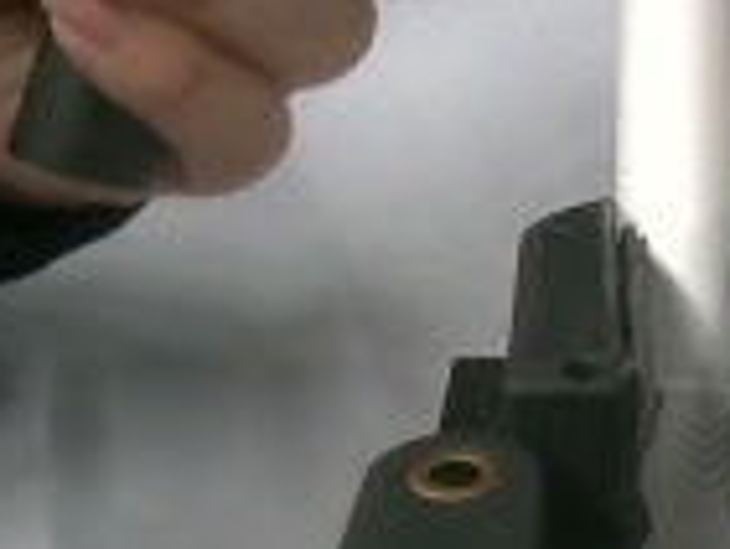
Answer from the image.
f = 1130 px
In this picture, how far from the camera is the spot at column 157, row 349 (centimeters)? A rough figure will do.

33 cm

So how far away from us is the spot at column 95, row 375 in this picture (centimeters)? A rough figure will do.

34 cm

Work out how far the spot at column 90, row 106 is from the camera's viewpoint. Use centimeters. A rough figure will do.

19 cm

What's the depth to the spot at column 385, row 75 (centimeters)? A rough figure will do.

41 cm

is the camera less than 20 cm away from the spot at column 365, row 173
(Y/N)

N

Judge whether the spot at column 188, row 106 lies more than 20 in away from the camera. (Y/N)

N

